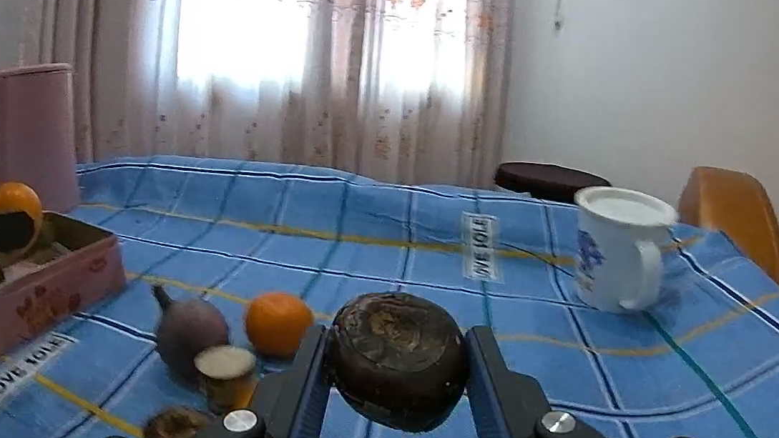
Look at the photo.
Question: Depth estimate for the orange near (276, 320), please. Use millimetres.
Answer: 269 mm

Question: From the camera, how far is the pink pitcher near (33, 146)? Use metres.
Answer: 0.443 m

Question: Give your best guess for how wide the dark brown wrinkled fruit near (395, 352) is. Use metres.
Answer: 0.036 m

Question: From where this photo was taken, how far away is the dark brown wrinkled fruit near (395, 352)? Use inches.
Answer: 4.1 in

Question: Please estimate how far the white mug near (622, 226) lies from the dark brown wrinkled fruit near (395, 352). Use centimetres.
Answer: 30.1 cm

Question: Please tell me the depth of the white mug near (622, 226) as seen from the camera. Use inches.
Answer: 13.2 in

